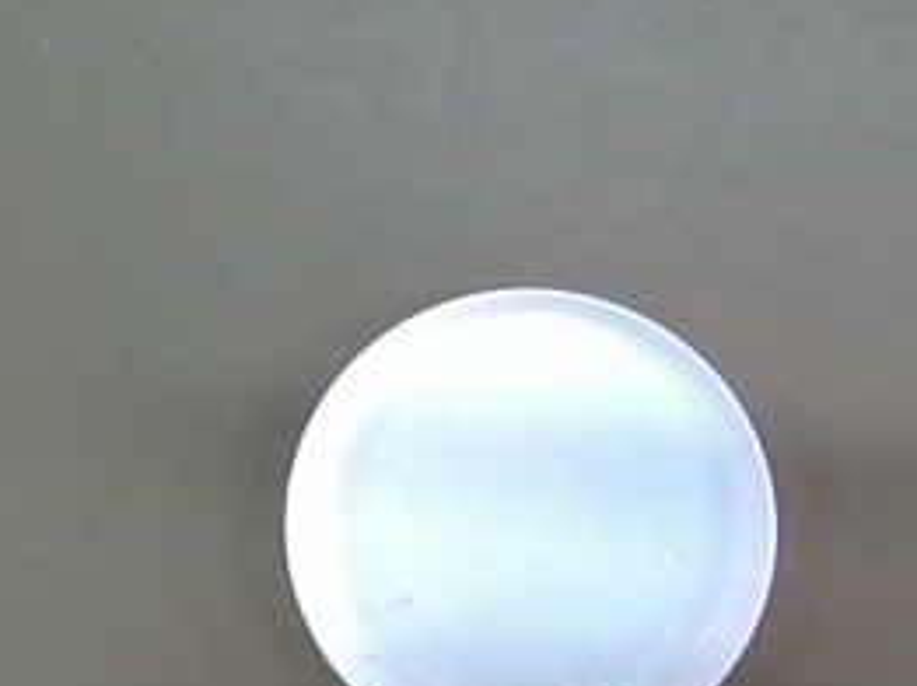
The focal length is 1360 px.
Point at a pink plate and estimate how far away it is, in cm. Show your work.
Pixel: (533, 526)
Edge pixels: (285, 528), (775, 528)
Apparent size = 775 - 285 = 490 px
Actual size ≈ 18.4 cm
Depth = focal length × actual size / apparent size = 1360 × 18.4 / 490 = 51.1 cm
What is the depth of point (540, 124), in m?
0.49
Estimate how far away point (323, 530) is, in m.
0.52
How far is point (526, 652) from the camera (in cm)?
53.5
